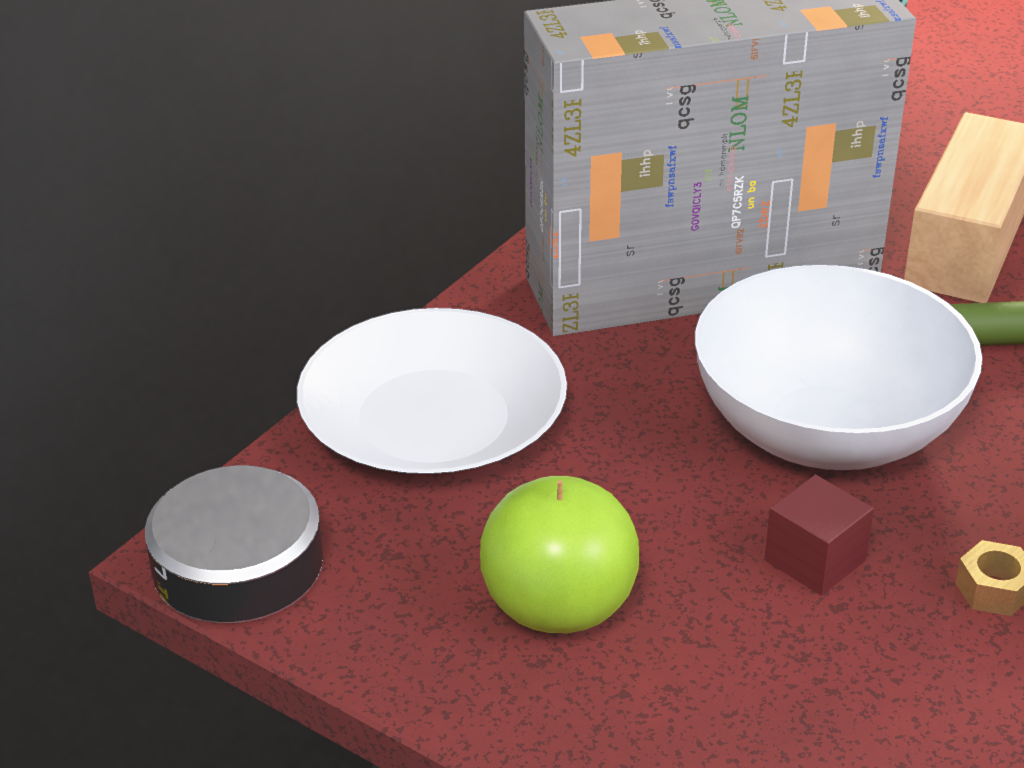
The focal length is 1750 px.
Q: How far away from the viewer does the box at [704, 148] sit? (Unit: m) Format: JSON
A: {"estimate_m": 0.980}
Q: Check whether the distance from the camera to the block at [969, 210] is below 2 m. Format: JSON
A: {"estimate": true}
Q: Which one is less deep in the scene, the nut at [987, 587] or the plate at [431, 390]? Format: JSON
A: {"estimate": "nut"}
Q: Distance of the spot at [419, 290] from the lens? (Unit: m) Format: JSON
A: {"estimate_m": 1.604}
